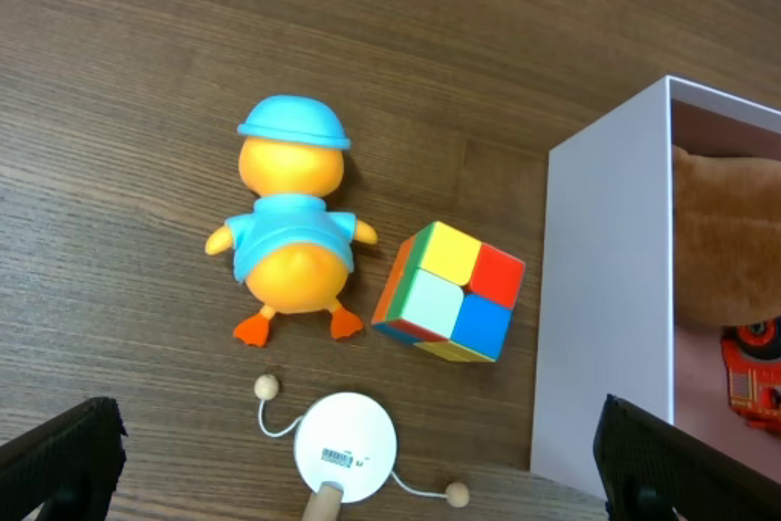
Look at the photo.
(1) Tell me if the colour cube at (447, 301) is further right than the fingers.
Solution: Yes
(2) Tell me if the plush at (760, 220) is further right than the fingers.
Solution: Yes
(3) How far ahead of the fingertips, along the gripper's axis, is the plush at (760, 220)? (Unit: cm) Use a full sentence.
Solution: Only counting the approach direction, the plush at (760, 220) is forward of the fingertip plane by 16.2 cm.
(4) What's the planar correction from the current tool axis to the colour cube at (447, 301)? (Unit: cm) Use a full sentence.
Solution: The alignment correction needed for the colour cube at (447, 301) in the tool frame is 3.9 cm right and 4.7 cm down.
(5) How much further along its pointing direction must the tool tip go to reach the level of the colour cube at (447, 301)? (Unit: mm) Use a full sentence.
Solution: Ignoring sideways offset, the colour cube at (447, 301) is ahead of the fingertips along the gripper's pointing direction by 117 mm.
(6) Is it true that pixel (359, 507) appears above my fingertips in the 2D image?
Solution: No.
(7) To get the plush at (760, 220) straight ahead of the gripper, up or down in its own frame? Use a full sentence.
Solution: To aim directly at the plush at (760, 220), the end effector must shift, in its own frame, down.
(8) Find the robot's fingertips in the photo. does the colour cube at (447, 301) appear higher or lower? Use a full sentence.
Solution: The colour cube at (447, 301) is higher in the photo.
